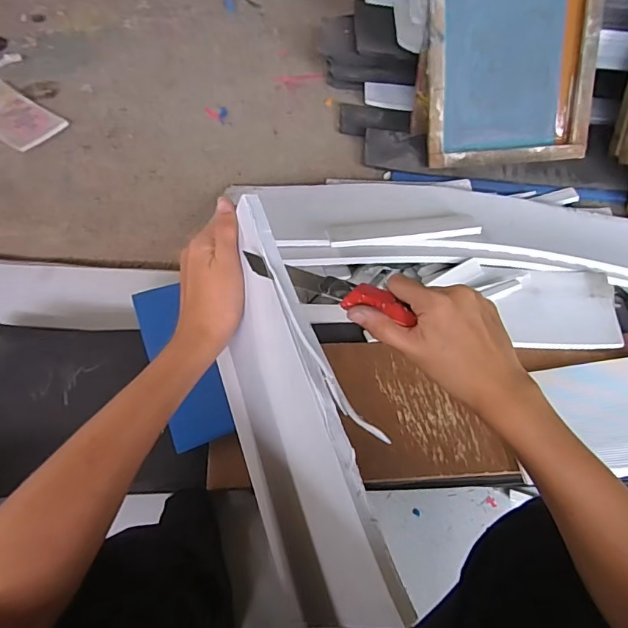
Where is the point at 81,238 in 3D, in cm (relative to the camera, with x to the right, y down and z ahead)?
(-47.8, -15.3, 101.4)

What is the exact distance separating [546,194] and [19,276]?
44.03 inches

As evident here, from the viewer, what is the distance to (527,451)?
30.2 cm

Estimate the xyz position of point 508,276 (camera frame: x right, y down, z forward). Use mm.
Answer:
(347, -63, 804)

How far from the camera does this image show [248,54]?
55.70 inches

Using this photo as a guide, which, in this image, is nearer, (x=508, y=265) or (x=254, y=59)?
(x=508, y=265)

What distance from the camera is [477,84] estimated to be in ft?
3.504

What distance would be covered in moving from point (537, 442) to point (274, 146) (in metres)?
1.049

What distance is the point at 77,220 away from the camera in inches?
41.10

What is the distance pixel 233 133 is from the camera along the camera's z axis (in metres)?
1.216

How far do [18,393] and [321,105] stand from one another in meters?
0.984

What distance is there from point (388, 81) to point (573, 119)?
0.497m

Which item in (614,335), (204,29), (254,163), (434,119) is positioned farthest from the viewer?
(204,29)

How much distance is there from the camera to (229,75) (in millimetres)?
1360

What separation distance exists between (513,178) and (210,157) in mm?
726

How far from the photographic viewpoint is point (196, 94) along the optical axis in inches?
51.51

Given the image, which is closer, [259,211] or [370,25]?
[259,211]

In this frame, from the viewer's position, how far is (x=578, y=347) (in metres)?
0.742

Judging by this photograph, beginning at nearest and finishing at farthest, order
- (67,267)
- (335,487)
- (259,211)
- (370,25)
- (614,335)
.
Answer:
(335,487)
(259,211)
(614,335)
(67,267)
(370,25)

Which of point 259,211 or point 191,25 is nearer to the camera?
point 259,211

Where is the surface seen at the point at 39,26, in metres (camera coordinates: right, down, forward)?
(-0.803, -0.845, 1.480)

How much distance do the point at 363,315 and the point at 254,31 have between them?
4.770ft

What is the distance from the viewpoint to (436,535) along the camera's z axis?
665 mm
